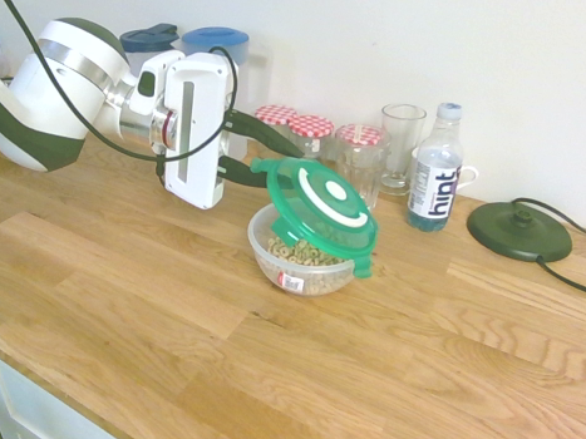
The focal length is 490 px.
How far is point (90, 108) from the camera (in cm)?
55.1
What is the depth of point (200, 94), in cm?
56.5
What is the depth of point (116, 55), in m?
0.566
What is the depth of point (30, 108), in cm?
50.6
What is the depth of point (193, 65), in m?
0.546
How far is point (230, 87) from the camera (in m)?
0.575
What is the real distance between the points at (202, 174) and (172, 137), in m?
0.060
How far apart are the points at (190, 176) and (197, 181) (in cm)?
1.2
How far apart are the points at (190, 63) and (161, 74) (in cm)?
4.2
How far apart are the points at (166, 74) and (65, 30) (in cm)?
11.5
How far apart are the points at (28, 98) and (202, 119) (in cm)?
18.9
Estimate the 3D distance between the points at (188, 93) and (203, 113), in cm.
2.9
